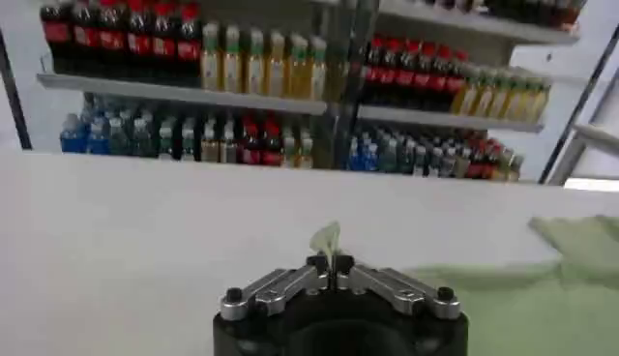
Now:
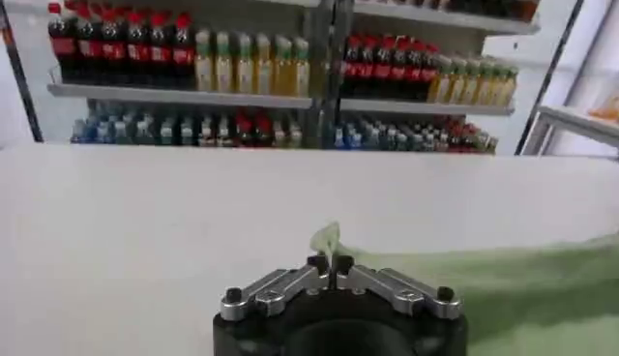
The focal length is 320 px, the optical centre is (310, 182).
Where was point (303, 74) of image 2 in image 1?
[318, 77]
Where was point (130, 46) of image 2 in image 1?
[130, 37]
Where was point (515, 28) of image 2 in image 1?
[552, 38]
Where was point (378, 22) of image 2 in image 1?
[401, 25]
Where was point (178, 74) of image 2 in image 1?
[182, 69]
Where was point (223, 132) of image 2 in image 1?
[228, 135]
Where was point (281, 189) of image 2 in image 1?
[295, 228]
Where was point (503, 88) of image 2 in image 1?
[534, 103]
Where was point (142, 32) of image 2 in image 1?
[145, 21]
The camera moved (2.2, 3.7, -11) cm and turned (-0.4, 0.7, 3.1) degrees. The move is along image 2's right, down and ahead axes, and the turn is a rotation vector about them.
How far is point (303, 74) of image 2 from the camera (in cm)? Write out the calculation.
Match in image 1: (318, 77)
Lens distortion: small
Without the rotation = (318, 77) rotated by (0.4, -0.7, -3.1) degrees = (308, 74)
Parallax in x = 308 − 303 = 5 px, too small to triangulate
Depth by eye ≈ 122.5 cm
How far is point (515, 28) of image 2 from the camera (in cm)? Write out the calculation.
Match in image 1: (552, 38)
Lens distortion: small
Without the rotation = (552, 38) rotated by (0.4, -0.7, -3.1) degrees = (539, 24)
Parallax in x = 539 − 515 = 24 px
Pixels from centre = 539 − 310 = 229 px
Depth = (focal length × move right − pixels from centre × move ahead) ÷ parallax = (320 × 2.2 − 229 × (-11)) ÷ 24 = (704 − (-2519)) ÷ 24 = 3223 ÷ 24 = 134.3 cm
